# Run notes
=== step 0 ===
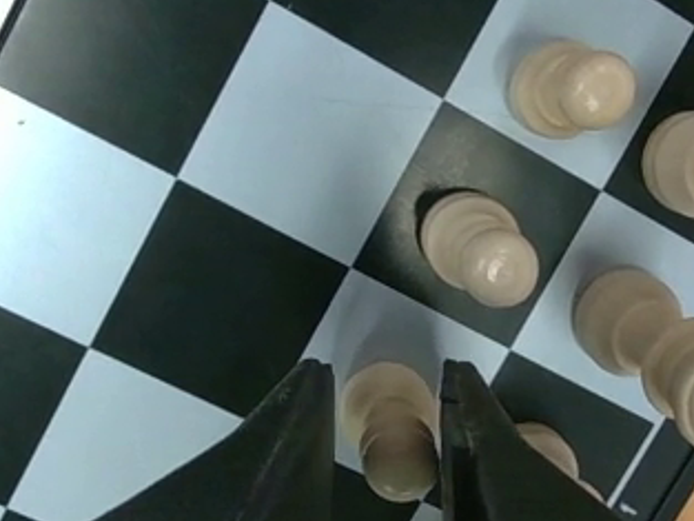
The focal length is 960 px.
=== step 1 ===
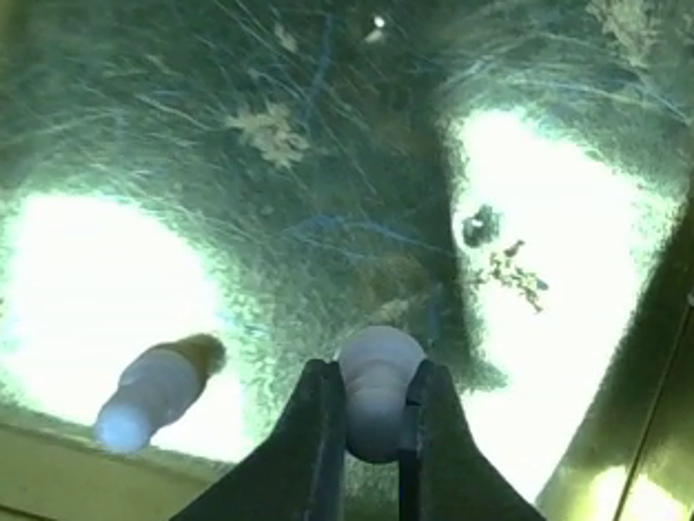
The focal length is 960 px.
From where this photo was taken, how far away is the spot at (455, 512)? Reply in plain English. Its depth is about 8.6 cm.
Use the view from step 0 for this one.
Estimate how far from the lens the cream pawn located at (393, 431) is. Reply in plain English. Estimated at 14.6 cm.
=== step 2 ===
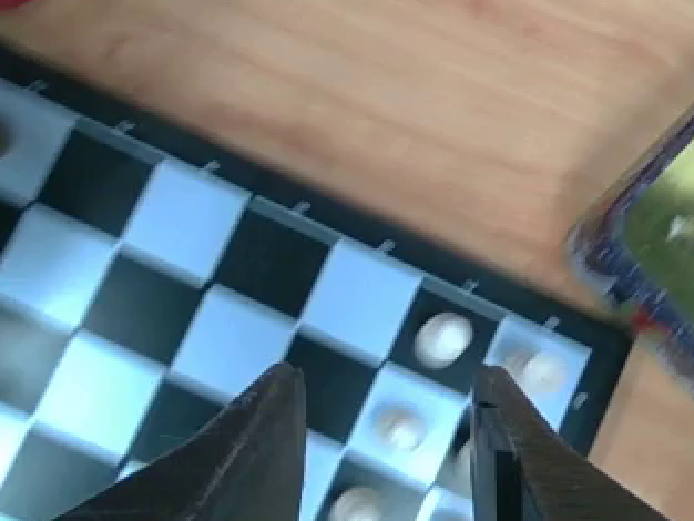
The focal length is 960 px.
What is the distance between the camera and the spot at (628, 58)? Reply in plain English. That's 35.4 cm.
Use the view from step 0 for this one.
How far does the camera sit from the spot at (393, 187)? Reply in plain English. The depth is 15.7 cm.
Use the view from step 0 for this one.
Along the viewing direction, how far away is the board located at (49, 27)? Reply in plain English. About 14.8 cm from the camera.
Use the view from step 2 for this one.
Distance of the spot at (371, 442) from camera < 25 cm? no
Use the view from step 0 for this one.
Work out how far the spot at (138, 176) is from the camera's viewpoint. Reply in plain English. Its depth is about 15.4 cm.
